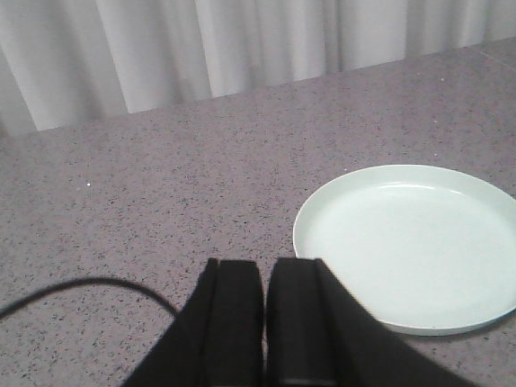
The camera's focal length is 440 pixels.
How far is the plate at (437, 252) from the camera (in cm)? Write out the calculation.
Real span ≈ 17.9 cm
Edge pixels: (340, 176), (511, 310)
Apparent span = √((511 − 340)² + (310 − 176)²) = 217 px
Depth = focal length × real span ÷ apparent span = 440 × 17.9 ÷ 217 = 36.3 cm
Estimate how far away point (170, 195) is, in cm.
46.3
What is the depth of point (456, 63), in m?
0.645
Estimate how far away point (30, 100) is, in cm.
61.1
